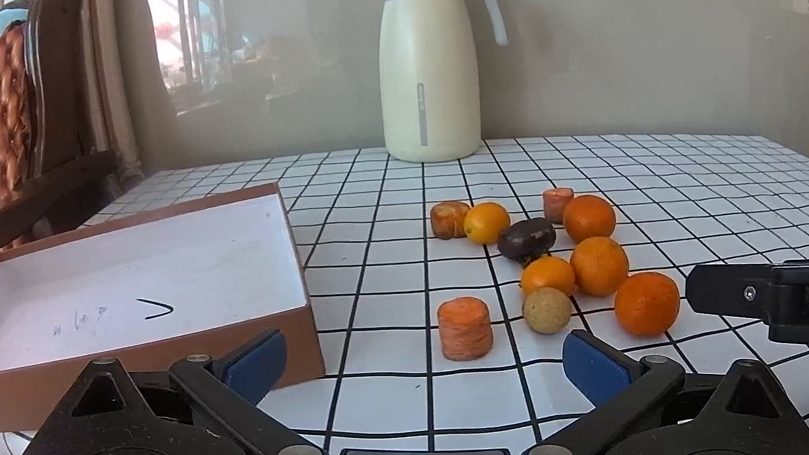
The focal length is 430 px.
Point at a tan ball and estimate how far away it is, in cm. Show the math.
Position in the image: (547, 310)
Opposite edges: (547, 287), (547, 334)
Span in the image = 334 - 287 = 47 px
Actual span ≈ 2.6 cm
Depth = focal length · actual span / span in the image = 430 · 2.6 / 47 = 23.8 cm
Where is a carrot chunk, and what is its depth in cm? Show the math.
Position in the image: (465, 328)
Opposite edges: (461, 297), (469, 360)
Span in the image = √((469 - 461)² + (360 - 297)²) = 64 px
Actual span ≈ 3.4 cm
Depth = focal length · actual span / span in the image = 430 · 3.4 / 64 = 22.8 cm
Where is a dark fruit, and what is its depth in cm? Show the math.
Position in the image: (526, 240)
Opposite edges: (501, 254), (553, 226)
Span in the image = √((553 - 501)² + (254 - 226)²) = 59 px
Actual span ≈ 4.2 cm
Depth = focal length · actual span / span in the image = 430 · 4.2 / 59 = 30.6 cm
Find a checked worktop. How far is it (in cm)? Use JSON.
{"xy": [683, 190], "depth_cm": 41.5}
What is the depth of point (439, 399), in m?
0.196
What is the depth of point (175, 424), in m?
0.061
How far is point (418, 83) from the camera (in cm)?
50.1
